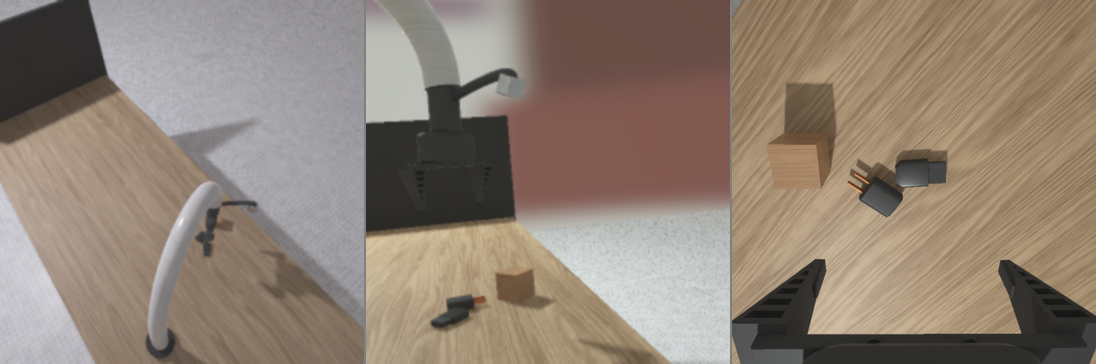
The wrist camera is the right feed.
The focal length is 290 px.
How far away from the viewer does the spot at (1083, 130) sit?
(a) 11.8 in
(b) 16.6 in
a
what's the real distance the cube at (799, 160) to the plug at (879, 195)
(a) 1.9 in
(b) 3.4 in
b
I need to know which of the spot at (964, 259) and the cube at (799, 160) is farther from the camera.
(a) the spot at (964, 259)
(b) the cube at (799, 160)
a
